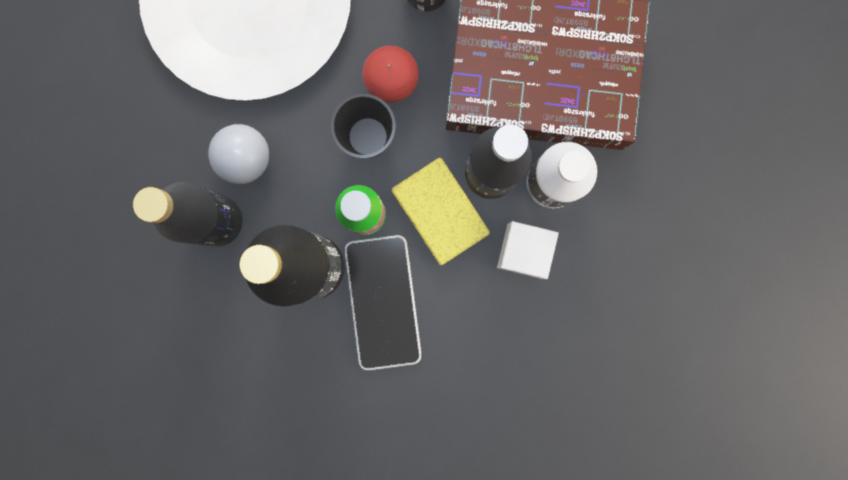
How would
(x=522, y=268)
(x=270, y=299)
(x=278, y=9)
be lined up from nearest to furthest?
(x=270, y=299) → (x=522, y=268) → (x=278, y=9)

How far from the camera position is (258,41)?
96.7 cm

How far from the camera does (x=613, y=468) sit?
0.950 metres

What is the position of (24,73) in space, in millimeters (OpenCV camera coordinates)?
(-467, -195, 971)

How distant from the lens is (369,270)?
0.952 meters

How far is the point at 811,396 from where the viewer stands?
0.952 m

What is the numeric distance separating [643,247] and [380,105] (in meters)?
0.343

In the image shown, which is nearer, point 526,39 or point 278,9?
point 526,39

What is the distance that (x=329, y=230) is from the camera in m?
0.962

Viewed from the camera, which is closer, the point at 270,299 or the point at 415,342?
the point at 270,299

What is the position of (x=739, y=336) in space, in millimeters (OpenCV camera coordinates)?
(363, 111, 955)

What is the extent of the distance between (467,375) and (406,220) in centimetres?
19.2

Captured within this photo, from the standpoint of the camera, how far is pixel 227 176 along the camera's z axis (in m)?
0.914

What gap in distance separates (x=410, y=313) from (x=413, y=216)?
11.2 cm

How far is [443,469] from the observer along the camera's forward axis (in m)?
0.951

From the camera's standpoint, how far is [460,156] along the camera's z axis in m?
0.965

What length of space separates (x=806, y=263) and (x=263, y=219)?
62.9 centimetres
